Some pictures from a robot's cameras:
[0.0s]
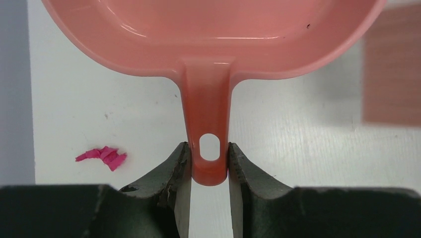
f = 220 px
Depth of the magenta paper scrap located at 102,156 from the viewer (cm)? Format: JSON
{"estimate_cm": 36.0}
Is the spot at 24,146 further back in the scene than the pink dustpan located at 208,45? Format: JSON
{"estimate": true}
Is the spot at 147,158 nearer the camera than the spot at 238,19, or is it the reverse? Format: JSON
{"estimate": "spot at 238,19"}
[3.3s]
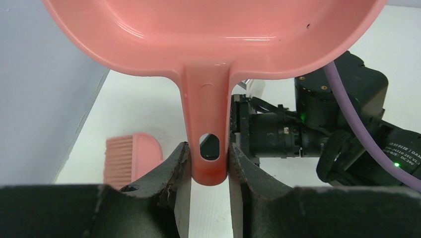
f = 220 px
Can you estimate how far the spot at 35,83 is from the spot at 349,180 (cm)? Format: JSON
{"estimate_cm": 51.3}
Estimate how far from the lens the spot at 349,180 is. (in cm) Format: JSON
{"estimate_cm": 19.9}
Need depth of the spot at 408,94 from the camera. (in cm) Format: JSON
{"estimate_cm": 42.9}
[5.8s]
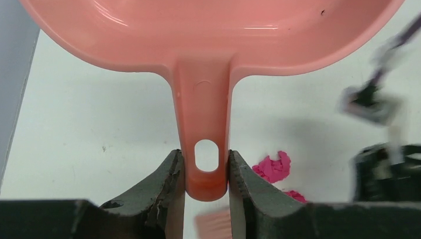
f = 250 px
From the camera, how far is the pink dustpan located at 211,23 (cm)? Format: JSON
{"estimate_cm": 11.7}
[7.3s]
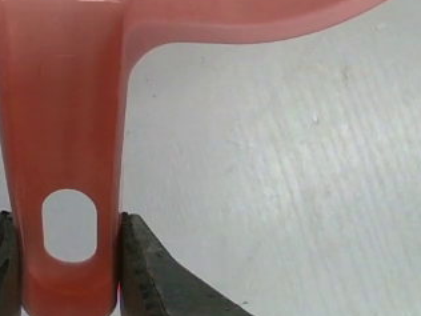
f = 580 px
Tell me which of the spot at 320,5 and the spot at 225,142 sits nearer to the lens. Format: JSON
{"estimate": "spot at 320,5"}
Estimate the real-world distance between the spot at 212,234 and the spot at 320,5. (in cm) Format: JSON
{"estimate_cm": 20.2}
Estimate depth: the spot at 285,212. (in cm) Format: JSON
{"estimate_cm": 28.8}
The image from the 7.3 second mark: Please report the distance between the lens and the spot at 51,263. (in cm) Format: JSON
{"estimate_cm": 11.9}
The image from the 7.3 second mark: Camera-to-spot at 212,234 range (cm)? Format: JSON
{"estimate_cm": 28.8}
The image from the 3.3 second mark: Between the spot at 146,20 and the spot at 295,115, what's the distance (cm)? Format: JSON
{"estimate_cm": 19.0}
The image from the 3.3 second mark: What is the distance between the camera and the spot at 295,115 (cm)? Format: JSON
{"estimate_cm": 24.5}
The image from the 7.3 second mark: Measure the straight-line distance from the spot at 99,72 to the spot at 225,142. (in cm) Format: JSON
{"estimate_cm": 18.9}
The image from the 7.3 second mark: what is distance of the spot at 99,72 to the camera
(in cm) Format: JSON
{"estimate_cm": 10.0}
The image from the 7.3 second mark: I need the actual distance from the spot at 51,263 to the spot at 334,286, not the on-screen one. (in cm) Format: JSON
{"estimate_cm": 19.6}
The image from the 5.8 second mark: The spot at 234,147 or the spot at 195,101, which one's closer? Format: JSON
{"estimate": "spot at 195,101"}
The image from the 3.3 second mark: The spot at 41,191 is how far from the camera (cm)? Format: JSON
{"estimate_cm": 3.4}
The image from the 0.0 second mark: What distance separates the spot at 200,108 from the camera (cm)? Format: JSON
{"estimate_cm": 11.2}
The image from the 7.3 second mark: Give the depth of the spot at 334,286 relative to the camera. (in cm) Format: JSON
{"estimate_cm": 28.9}
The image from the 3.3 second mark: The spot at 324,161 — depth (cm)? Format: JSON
{"estimate_cm": 21.3}
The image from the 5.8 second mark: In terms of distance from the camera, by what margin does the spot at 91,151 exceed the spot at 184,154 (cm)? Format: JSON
{"estimate_cm": 27.6}
